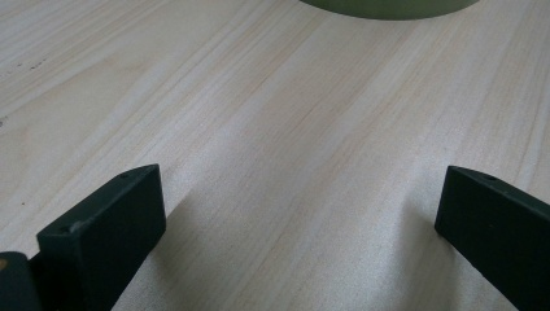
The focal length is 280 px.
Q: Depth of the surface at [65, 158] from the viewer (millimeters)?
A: Around 109 mm.
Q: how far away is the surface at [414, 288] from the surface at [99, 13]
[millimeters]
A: Around 190 mm.
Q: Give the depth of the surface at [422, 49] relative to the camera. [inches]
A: Around 5.4 in.
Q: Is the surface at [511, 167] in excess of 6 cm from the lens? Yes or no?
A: Yes.
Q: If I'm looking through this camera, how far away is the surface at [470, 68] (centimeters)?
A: Around 13.1 cm.
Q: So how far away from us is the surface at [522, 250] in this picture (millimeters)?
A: Around 61 mm.
